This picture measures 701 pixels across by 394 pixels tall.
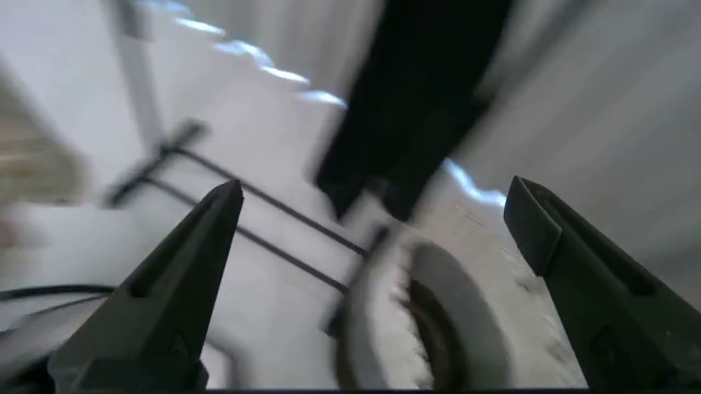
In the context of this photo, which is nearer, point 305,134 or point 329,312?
point 329,312

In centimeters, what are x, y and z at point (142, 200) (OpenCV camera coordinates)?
(-60.1, 0.9, 103.2)

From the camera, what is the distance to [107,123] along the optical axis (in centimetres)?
112.5

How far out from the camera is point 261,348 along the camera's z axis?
0.919m

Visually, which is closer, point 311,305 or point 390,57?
point 390,57

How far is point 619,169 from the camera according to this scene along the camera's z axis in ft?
3.567

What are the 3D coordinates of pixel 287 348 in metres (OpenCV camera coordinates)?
(-0.161, 0.401, 0.937)

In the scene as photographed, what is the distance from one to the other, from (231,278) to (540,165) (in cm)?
106.8

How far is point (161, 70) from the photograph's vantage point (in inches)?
50.64

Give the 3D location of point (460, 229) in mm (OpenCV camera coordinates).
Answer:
(257, 72, 809)

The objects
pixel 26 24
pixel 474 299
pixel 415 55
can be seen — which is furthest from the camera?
pixel 26 24

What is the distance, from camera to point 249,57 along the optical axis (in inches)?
56.20

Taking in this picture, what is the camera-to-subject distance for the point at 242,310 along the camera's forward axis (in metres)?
0.957

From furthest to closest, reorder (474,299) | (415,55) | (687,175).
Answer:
(687,175), (474,299), (415,55)

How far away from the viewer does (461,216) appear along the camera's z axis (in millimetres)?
795

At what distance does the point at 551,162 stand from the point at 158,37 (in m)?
1.513

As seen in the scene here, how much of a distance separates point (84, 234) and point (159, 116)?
462mm

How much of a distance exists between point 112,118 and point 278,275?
2.452 ft

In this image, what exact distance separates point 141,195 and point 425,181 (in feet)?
3.048

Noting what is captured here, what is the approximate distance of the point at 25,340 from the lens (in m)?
0.619

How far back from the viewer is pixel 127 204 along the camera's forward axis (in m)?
1.010

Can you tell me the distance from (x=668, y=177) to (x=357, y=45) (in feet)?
3.427
